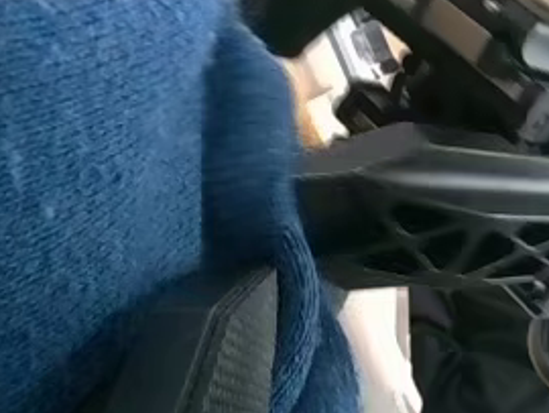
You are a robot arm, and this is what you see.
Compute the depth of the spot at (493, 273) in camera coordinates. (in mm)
approx. 144 millimeters
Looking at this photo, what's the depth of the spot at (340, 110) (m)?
approx. 0.201 meters
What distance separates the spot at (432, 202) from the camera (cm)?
approx. 12.1 centimeters
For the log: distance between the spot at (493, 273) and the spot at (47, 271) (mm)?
approx. 94 millimeters
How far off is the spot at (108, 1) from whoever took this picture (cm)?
approx. 7.5 centimeters
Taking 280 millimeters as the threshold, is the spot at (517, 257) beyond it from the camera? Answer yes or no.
no
